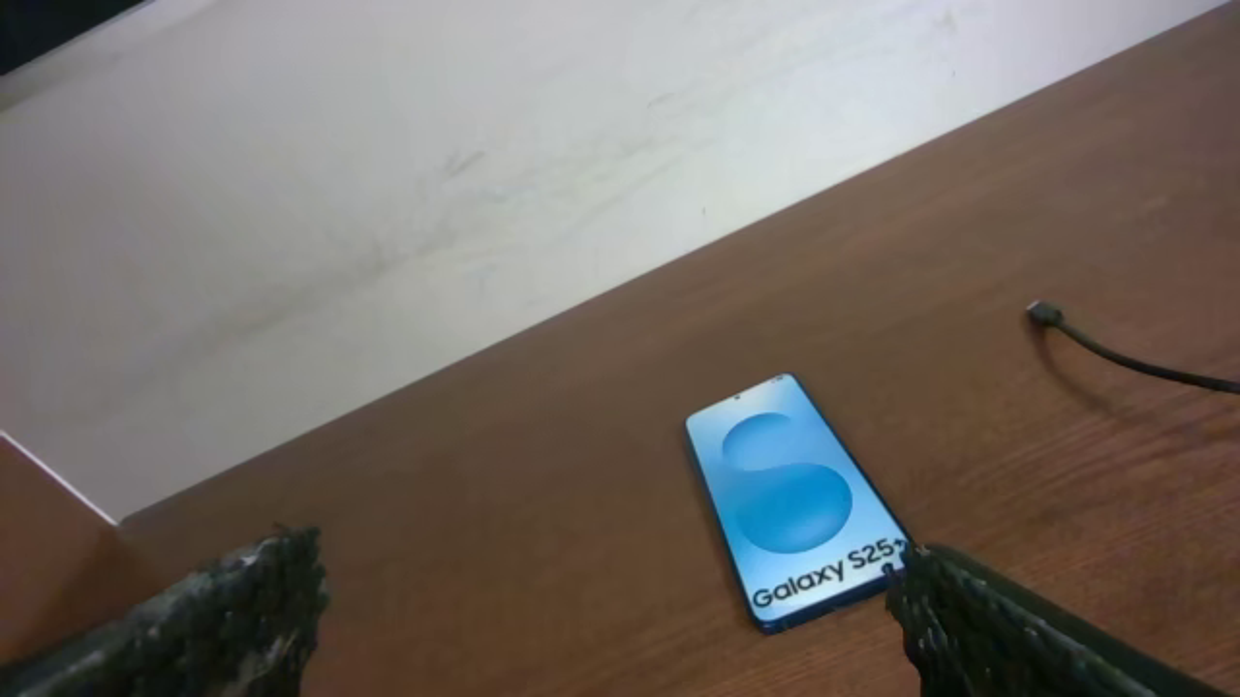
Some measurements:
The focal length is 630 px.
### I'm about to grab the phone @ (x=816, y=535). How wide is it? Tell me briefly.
From the image, the width of the phone @ (x=816, y=535) is estimated at 74 millimeters.

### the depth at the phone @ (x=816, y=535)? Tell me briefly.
Measured from the camera, the phone @ (x=816, y=535) is 293 millimeters away.

